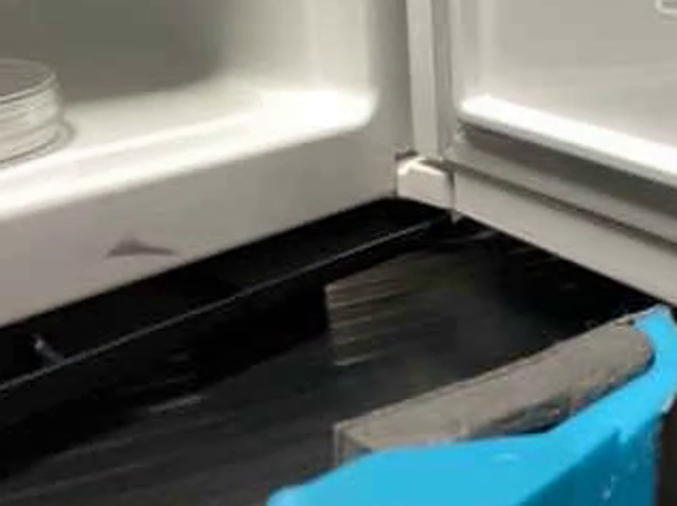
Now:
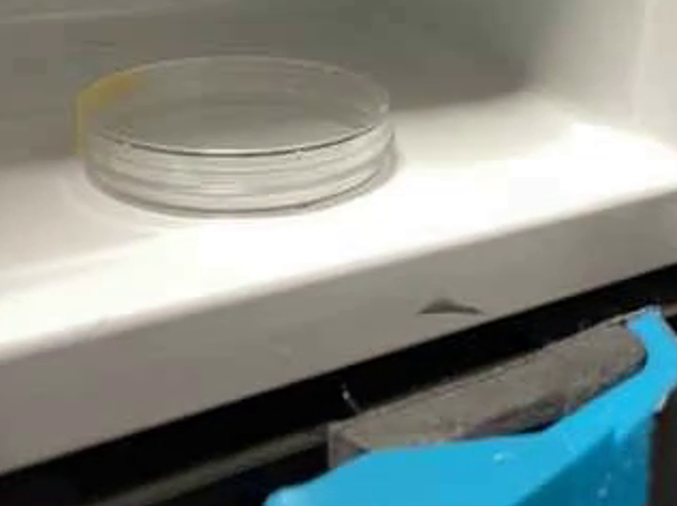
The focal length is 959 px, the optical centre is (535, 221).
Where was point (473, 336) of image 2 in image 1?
[169, 279]
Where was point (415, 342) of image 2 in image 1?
[110, 285]
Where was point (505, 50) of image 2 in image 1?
[193, 42]
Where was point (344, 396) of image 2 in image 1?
[38, 346]
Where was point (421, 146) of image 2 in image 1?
[106, 122]
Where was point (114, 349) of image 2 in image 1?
out of view
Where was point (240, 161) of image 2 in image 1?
out of view
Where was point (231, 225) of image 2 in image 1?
out of view
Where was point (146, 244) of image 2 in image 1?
out of view
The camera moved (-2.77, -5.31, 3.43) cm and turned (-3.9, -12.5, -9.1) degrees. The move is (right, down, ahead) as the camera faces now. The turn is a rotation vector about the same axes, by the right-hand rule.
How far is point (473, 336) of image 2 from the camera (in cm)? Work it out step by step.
Same point in image 1: (169, 279)
Lens distortion: small
With the camera's turn undone = (169, 279) rotated by (3.9, 12.5, 9.1) degrees = (394, 173)
Disparity in y = 173 - 336 = -163 px
Pixels from centre = 173 - 221 = -48 px
Depth = (focal length · move down - pixels from centre · move ahead) / disparity = (959 · (-5.31) - (-48) · 3.43) / (-163) = (-5092.29 - (-164.64)) / (-163) = -4927.65 / (-163) = 30.2 cm
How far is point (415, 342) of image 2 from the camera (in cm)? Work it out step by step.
Same point in image 1: (110, 285)
Lens distortion: small
With the camera's turn undone = (110, 285) rotated by (3.9, 12.5, 9.1) degrees = (342, 170)
Disparity in y = 170 - 342 = -172 px
Pixels from centre = 170 - 221 = -51 px
Depth = (focal length · move down - pixels from centre · move ahead) / disparity = (959 · (-5.31) - (-51) · 3.43) / (-172) = (-5092.29 - (-174.93)) / (-172) = -4917.36 / (-172) = 28.6 cm
